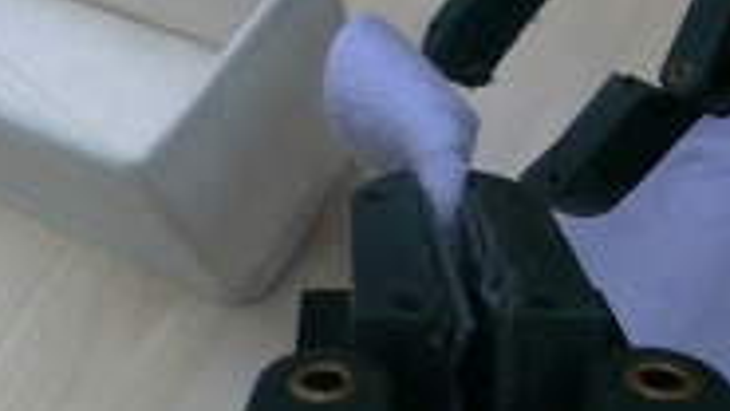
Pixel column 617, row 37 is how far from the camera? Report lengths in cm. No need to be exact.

Estimated at 36 centimetres.

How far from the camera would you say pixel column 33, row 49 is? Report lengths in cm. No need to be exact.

Maybe 39 centimetres.

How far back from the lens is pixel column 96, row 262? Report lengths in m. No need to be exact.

Roughly 0.34 metres from the viewpoint.

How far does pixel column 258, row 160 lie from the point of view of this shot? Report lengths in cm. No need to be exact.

Approximately 28 centimetres.

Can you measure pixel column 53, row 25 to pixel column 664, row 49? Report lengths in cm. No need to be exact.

It comes to 27 centimetres.

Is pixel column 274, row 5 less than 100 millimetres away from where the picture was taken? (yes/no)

No.

